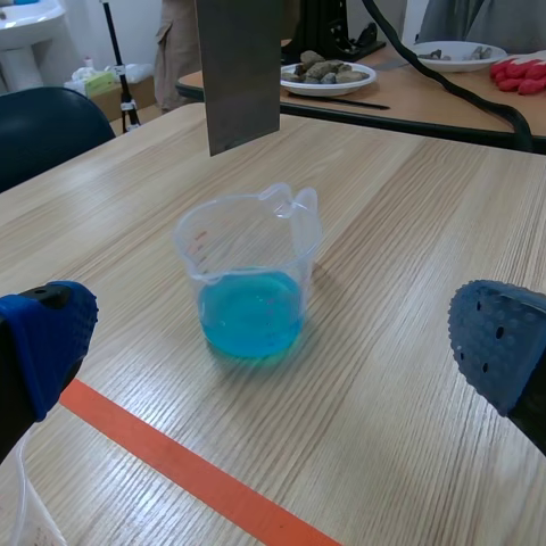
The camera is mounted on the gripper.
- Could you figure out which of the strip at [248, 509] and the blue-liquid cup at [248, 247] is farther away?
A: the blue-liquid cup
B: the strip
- A
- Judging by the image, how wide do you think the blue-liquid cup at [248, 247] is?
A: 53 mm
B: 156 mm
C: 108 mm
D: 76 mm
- D
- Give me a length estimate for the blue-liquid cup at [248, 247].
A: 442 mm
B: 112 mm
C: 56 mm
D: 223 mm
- B
